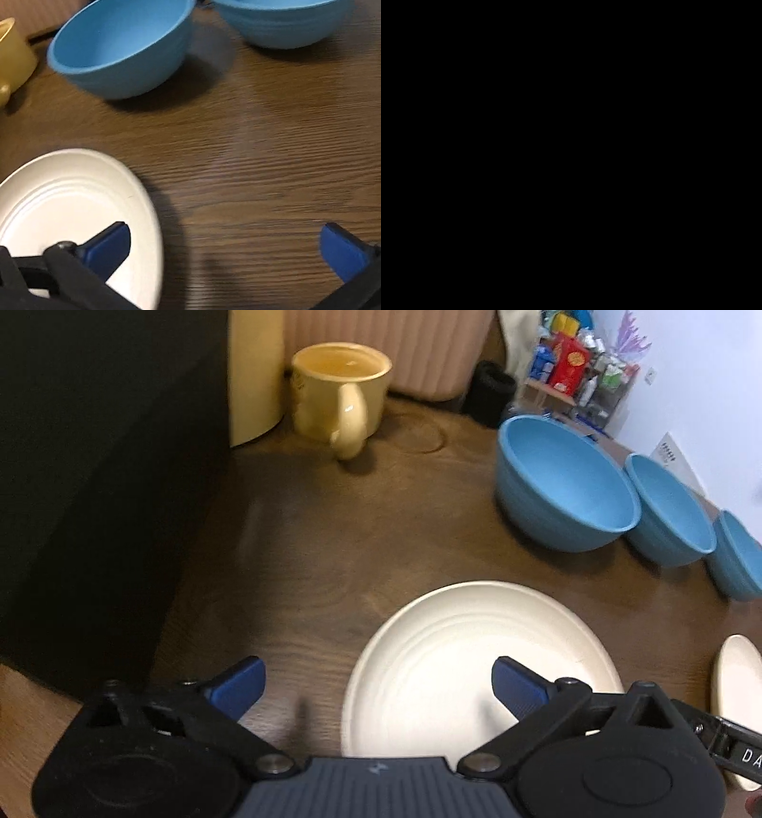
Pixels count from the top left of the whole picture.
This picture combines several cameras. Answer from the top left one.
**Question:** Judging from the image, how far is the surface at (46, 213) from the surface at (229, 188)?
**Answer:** About 16.0 cm.

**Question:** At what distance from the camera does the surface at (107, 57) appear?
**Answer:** The depth is 34.5 cm.

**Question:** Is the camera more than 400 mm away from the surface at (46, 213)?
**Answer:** nope

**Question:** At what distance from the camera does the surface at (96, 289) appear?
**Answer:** About 6.8 cm from the camera.

